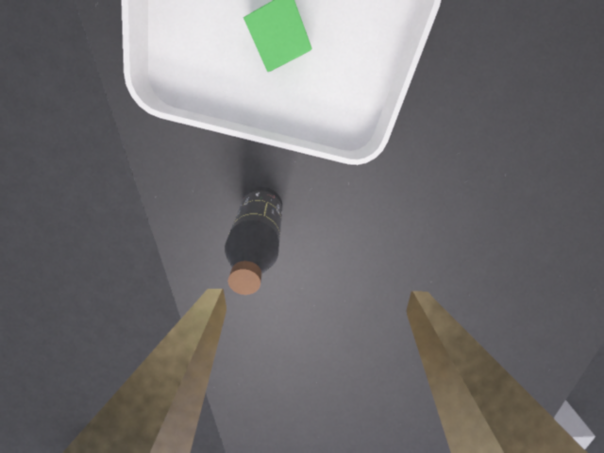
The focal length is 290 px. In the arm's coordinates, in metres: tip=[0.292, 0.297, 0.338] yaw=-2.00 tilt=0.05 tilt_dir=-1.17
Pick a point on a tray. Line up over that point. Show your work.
Tray: at (289, 102)
Going straight down, the gripper lands at: (302, 148)
Error right in the picture ~ -0.017 m
Error up in the picture ~ 0.056 m
Picture right, in the arm's axes = (cos(yaw), sin(yaw)) = (cos(-2.00), sin(-2.00)) = (-0.416, -0.909)
Picture up, in the arm's axes = (-sin(yaw), cos(yaw)) = (0.909, -0.416)
Move = error right * picture right + error up * picture up = -0.017 * (-0.416, -0.909) + 0.056 * (0.909, -0.416) = (0.058, -0.008) m
New position = tip + move = (0.292, 0.297) + (0.058, -0.008) = (0.350, 0.289) m
Length of the move = sqrt(0.058**2 + (-0.008)**2) = 0.059 m
Lined up before the move (within 0.02 m)? 0.059 >= 0.02, so no
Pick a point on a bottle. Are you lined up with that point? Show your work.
Bottle: at (254, 239)
Going straight down, the gripper lands at: (302, 148)
Error right in the picture ~ -0.052 m
Error up in the picture ~ -0.060 m
Picture right, in the arm's axes = (cos(yaw), sin(yaw)) = (cos(-2.00), sin(-2.00)) = (-0.416, -0.909)
Picture up, in the arm's axes = (-sin(yaw), cos(yaw)) = (0.909, -0.416)
Move = error right * picture right + error up * picture up = -0.052 * (-0.416, -0.909) + (-0.060) * (0.909, -0.416) = (-0.033, 0.072) m
New position = tip + move = (0.292, 0.297) + (-0.033, 0.072) = (0.259, 0.369) m
Length of the move = sqrt((-0.033)**2 + 0.072**2) = 0.079 m
Lined up (within 0.02 m)? 0.079 >= 0.02, so no
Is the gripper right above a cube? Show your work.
Cube: at (277, 33)
Going straight down, the gripper lands at: (302, 148)
Error right in the picture ~ -0.025 m
Error up in the picture ~ 0.123 m
Picture right, in the arm's axes = (cos(yaw), sin(yaw)) = (cos(-2.00), sin(-2.00)) = (-0.416, -0.909)
Picture up, in the arm's axes = (-sin(yaw), cos(yaw)) = (0.909, -0.416)
Move = error right * picture right + error up * picture up = -0.025 * (-0.416, -0.909) + 0.123 * (0.909, -0.416) = (0.122, -0.028) m
New position = tip + move = (0.292, 0.297) + (0.122, -0.028) = (0.414, 0.269) m
Length of the move = sqrt(0.122**2 + (-0.028)**2) = 0.125 m
Lined up (within 0.02 m)? 0.125 >= 0.02, so no
